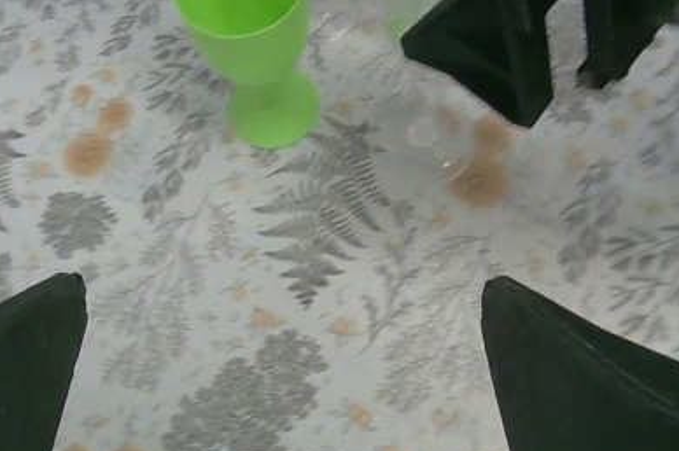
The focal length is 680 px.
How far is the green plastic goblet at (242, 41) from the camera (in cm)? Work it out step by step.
True size ≈ 6.9 cm
Opposite edges: (206, 58), (308, 12)
Size in pixels = sqrt((308 - 206)^2 + (58 - 12)^2) = 112 px
Distance = focal length * true size / size in pixels = 680 * 6.9 / 112 = 41.9 cm
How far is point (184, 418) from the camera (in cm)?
48.4
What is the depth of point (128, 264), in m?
0.528
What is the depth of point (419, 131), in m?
0.544
